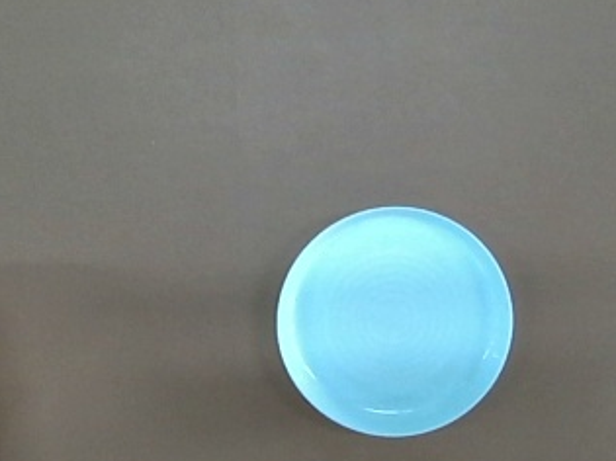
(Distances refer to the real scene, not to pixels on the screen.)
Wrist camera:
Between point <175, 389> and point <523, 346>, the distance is 28.7 centimeters.
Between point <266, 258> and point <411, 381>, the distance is 15.4 centimeters.
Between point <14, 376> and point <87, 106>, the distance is 23.0 centimeters.
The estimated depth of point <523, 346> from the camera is 61.3 centimeters.
